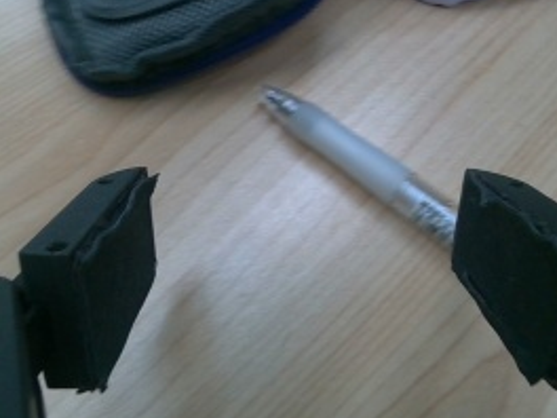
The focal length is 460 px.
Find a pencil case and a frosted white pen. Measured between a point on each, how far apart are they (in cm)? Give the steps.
Pencil case: pixel (157, 13), depth ≈ 14.5 cm
Frosted white pen: pixel (370, 167), depth ≈ 13.3 cm
Difference in the image plane ≈ 8.2 cm
Depth difference = 14.5 - 13.3 = 1.2 cm
Straight-line distance = √(difference in the image plane² + depth difference²) = √(8.2² + 1.2²) = 8.3 cm
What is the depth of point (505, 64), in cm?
16.2
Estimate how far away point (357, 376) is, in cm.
11.7
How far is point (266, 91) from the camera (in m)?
0.147
